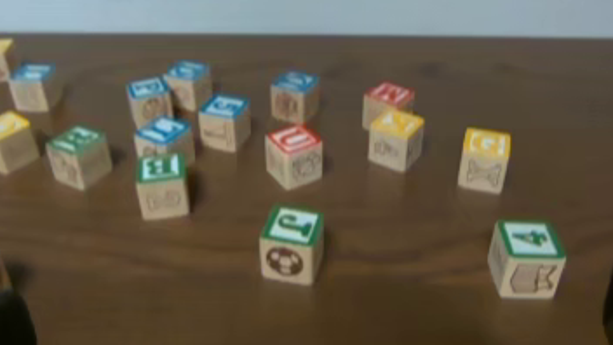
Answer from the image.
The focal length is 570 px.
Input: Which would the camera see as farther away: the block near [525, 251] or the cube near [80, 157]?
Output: the cube
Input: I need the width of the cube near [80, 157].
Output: 4.3 centimeters
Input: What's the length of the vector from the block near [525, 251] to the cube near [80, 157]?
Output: 28.5 centimeters
